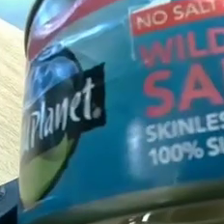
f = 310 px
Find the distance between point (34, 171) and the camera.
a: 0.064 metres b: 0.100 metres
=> a
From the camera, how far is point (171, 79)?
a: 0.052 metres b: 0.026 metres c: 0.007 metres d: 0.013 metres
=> a
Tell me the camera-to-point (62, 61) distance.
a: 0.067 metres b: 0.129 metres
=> a
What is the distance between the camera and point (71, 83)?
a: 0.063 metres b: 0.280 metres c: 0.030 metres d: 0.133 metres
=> a
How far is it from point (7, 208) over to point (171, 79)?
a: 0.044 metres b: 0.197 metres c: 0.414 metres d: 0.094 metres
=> a
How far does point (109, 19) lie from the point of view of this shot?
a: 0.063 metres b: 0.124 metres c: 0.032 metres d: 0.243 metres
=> a
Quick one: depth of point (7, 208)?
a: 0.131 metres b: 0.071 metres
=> b
